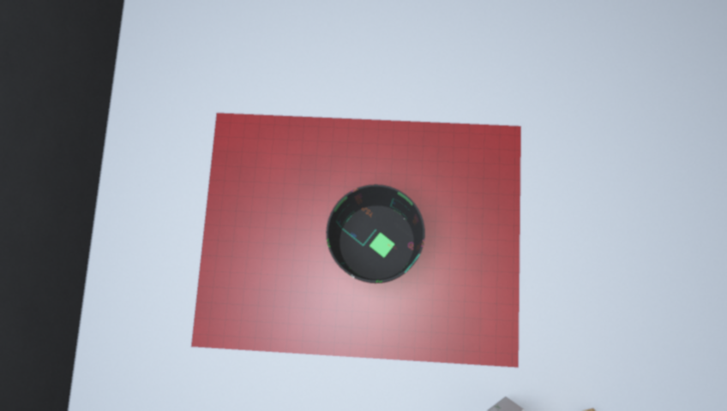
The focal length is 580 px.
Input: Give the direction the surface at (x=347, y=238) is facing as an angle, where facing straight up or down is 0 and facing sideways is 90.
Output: 0°
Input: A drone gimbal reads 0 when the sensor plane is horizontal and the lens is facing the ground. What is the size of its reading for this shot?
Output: 11°
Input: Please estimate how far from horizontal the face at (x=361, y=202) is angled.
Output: 84°
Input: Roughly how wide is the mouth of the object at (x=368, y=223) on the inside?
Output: 3.8 inches
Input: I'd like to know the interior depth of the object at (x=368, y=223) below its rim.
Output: 3.2 inches
